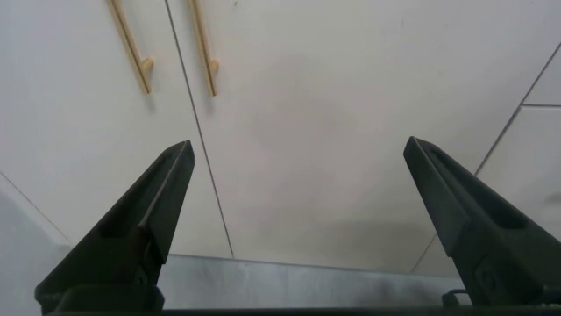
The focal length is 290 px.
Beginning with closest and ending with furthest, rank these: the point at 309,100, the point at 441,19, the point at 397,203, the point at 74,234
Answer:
1. the point at 441,19
2. the point at 309,100
3. the point at 397,203
4. the point at 74,234

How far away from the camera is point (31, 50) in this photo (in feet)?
1.043

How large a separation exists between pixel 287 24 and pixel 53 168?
454 mm

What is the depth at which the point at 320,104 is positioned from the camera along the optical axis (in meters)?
0.346

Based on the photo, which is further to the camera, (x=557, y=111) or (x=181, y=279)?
(x=181, y=279)

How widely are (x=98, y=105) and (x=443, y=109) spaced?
0.436 meters

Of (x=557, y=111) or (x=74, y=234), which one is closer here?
(x=557, y=111)

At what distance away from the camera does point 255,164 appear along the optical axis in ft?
1.407

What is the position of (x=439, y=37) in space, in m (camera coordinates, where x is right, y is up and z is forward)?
(0.158, 0.122, 0.281)

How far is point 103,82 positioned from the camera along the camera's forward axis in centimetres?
34.3

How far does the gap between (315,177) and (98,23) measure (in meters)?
0.333

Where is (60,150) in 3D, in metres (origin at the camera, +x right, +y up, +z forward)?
(-0.344, 0.015, 0.432)

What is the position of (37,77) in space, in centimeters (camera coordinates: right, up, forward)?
(-30.2, 10.1, 34.3)

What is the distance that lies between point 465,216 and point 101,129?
1.462 feet

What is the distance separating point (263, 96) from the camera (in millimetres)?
344

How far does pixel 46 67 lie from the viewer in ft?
1.088

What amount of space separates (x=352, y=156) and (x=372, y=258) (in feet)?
1.067

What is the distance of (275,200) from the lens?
0.491m

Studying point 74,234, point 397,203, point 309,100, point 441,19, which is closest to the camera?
point 441,19

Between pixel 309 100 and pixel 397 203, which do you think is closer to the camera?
pixel 309 100

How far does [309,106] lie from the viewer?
0.348 m

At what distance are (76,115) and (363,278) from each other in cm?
72.0

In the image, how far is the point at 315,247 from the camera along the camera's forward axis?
0.604m
